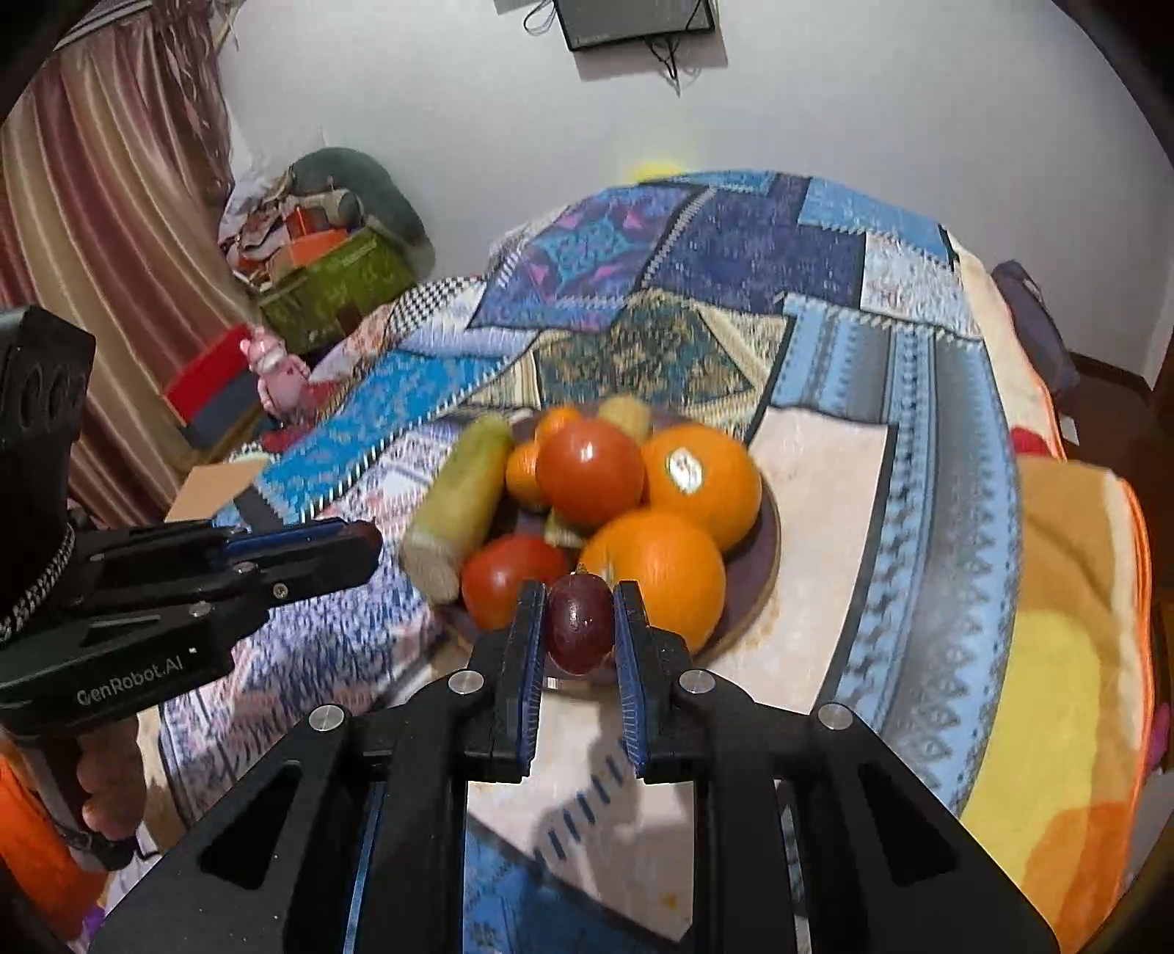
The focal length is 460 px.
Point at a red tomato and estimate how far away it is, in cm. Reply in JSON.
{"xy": [495, 574], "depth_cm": 17.9}
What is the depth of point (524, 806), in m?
0.15
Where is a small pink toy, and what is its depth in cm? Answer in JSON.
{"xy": [283, 376], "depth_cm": 83.2}
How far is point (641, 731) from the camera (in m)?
0.07
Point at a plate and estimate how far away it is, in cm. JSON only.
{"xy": [752, 564], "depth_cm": 20.6}
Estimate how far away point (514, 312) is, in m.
0.47
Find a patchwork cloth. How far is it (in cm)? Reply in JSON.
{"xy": [821, 323], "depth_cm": 31.6}
